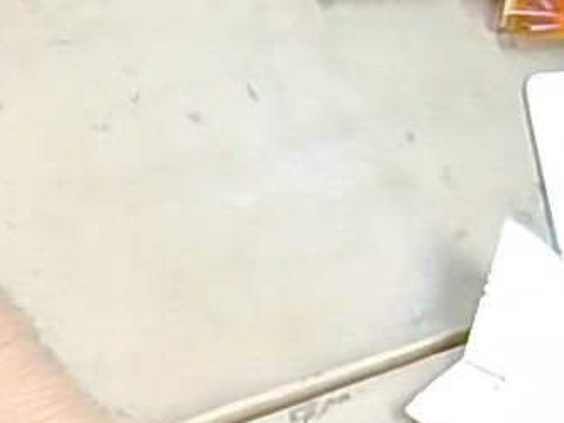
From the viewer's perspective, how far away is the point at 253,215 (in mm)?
428

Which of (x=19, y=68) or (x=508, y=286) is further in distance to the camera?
(x=19, y=68)

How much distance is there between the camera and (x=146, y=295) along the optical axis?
1.339 ft

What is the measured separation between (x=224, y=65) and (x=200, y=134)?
0.039 metres

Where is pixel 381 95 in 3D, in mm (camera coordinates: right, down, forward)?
(46, -53, 455)

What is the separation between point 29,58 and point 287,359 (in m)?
0.193

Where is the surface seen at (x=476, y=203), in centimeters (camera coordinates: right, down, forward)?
(8.4, -0.3, 42.9)

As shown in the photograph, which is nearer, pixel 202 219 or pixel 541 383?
pixel 541 383

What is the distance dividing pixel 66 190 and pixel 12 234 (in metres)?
0.031

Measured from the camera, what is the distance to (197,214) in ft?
1.404

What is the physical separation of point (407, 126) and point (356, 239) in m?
0.062

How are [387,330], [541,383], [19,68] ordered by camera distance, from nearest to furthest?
[541,383]
[387,330]
[19,68]

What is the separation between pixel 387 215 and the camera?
0.428 metres

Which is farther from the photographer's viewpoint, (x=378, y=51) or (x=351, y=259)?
(x=378, y=51)

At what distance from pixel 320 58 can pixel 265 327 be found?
13.7 cm

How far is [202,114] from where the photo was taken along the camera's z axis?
0.451 meters

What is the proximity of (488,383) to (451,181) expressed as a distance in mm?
115

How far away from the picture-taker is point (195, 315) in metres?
0.406

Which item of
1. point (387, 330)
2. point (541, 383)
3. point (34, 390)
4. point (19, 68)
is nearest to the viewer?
point (34, 390)

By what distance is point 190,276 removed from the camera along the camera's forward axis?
0.414 m

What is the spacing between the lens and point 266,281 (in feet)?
1.360

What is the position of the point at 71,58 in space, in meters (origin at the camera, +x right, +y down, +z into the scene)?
(-0.099, -0.073, 0.468)

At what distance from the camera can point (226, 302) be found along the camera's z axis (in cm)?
40.9
